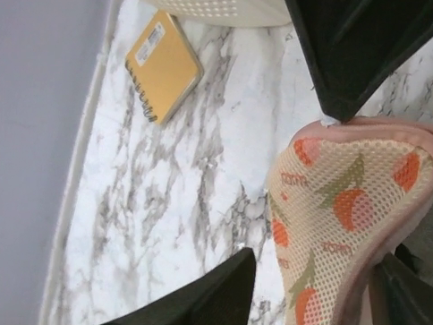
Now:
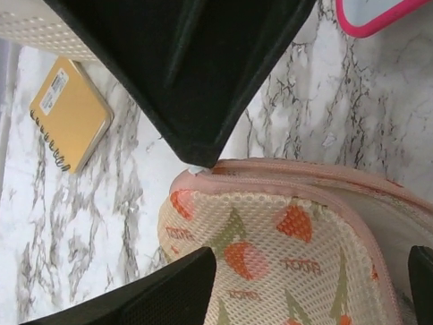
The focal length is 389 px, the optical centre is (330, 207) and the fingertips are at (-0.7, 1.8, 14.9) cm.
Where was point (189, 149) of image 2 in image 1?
[333, 102]
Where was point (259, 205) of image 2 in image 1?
[386, 151]
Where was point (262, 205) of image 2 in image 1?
[388, 151]
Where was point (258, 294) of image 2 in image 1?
[352, 248]
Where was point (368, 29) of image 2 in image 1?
out of view
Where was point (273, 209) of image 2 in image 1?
[397, 156]
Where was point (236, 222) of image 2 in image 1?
[357, 168]
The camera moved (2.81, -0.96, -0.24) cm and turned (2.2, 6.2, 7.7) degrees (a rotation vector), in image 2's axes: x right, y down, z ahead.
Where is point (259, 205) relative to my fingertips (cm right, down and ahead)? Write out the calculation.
In image 1: (386, 151)
Lens distortion: small
Without the rotation = (386, 151) rotated by (-2.2, -6.2, -7.7) degrees = (337, 162)
Shift in x = 337 - 259 = 78 px
Pixels from centre = 337 - 330 = 7 px
Depth = (focal length · move right - pixels from centre · move ahead) / shift = (389 · 2.81 - 7 · (-0.24)) / 78 = (1093.09 - (-1.68)) / 78 = 1094.77 / 78 = 14.0 cm
Right of the camera = (x - centre x) · depth / focal length = (259 - 330) · 14.0 / 389 = -2.6 cm
Down from the camera = (y - centre y) · depth / focal length = (205 - 207) · 14.0 / 389 = -0.1 cm
Offset = (right, down, depth) - fingertips = (-2.6, -0.1, 14.0) - (-0.7, 1.8, 14.9) = (-1.9, -1.9, -0.9) cm
Would closing now pinch that exact spot? no
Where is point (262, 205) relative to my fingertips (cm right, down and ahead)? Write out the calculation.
In image 1: (388, 151)
Lens distortion: small
Without the rotation = (388, 151) rotated by (-2.2, -6.2, -7.7) degrees = (339, 162)
Shift in x = 339 - 262 = 77 px
Pixels from centre = 339 - 330 = 9 px
Depth = (focal length · move right - pixels from centre · move ahead) / shift = (389 · 2.81 - 9 · (-0.24)) / 77 = (1093.09 - (-2.16)) / 77 = 1095.25 / 77 = 14.2 cm
Right of the camera = (x - centre x) · depth / focal length = (262 - 330) · 14.2 / 389 = -2.5 cm
Down from the camera = (y - centre y) · depth / focal length = (205 - 207) · 14.2 / 389 = -0.1 cm
Offset = (right, down, depth) - fingertips = (-2.5, -0.1, 14.2) - (-0.7, 1.8, 14.9) = (-1.8, -1.9, -0.7) cm
Would closing now pinch that exact spot? maybe
